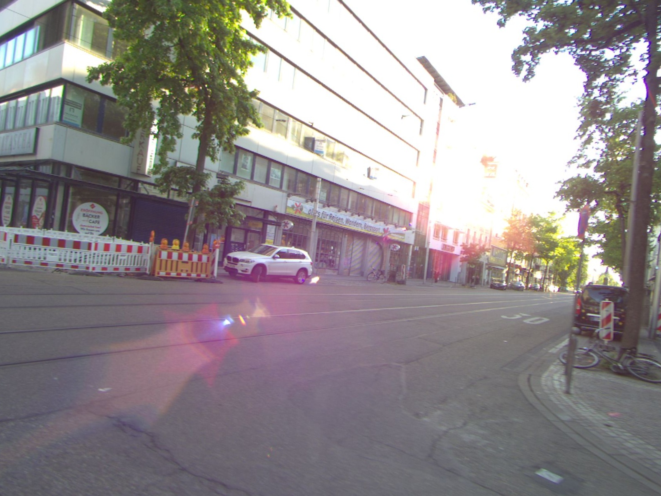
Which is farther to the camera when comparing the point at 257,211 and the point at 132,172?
the point at 257,211

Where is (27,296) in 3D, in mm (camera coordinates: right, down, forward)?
(-5961, 922, 8388)

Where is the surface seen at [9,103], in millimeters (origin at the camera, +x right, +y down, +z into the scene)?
(-15260, -6581, 20505)

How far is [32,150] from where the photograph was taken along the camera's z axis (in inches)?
676

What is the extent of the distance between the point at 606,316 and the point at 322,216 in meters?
20.9

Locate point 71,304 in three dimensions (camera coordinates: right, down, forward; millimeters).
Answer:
(-4859, 1022, 7928)

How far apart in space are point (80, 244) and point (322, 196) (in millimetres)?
18465

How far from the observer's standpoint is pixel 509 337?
10.9m

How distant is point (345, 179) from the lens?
3151cm

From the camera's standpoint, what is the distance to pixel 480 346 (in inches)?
350

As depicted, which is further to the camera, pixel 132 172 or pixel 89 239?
pixel 132 172

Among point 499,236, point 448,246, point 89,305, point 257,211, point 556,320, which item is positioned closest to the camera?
point 89,305

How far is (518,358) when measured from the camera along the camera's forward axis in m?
8.04

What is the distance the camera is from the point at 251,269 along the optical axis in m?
18.3

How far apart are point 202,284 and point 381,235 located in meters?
23.6

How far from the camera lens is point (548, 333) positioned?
42.7ft

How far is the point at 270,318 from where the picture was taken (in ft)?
29.7

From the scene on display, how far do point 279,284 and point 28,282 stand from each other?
10.2 m

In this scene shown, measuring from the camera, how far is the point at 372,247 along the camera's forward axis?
37030mm

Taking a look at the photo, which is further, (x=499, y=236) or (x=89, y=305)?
(x=499, y=236)

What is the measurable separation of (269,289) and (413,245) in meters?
31.1

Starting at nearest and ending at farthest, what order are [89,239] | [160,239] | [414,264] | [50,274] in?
[50,274] < [89,239] < [160,239] < [414,264]

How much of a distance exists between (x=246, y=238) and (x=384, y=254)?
672 inches
